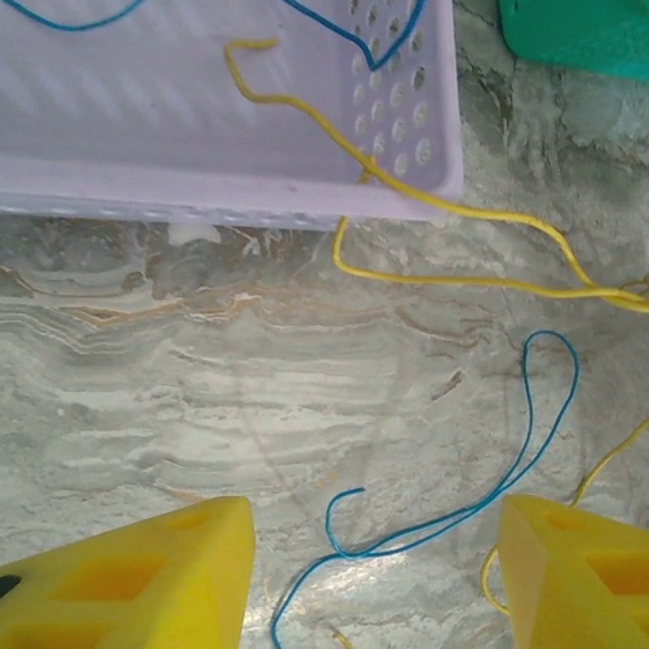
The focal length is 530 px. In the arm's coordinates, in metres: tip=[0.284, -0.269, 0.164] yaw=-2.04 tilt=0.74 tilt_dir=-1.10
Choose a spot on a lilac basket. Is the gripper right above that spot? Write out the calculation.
Lilac basket: pixel (131, 189)
Going straight down, the gripper lands at: (211, 450)
Offset right in the picture: about -0.039 m
Offset up in the picture: about 0.077 m
Picture right, in the arm's axes = (cos(yaw), sin(yaw)) = (cos(-2.04), sin(-2.04)) = (-0.452, -0.892)
Picture up, in the arm's axes = (-sin(yaw), cos(yaw)) = (0.892, -0.452)
Move = offset right * picture right + offset up * picture up = -0.039 * (-0.452, -0.892) + 0.077 * (0.892, -0.452) = (0.086, 0.000) m
New position = tip + move = (0.284, -0.269) + (0.086, 0.000) = (0.370, -0.269) m
Distance to move = sqrt(0.086^2 + 0.000^2) = 0.086 m
Lined up (within 0.02 m)? 0.086 >= 0.02, so no
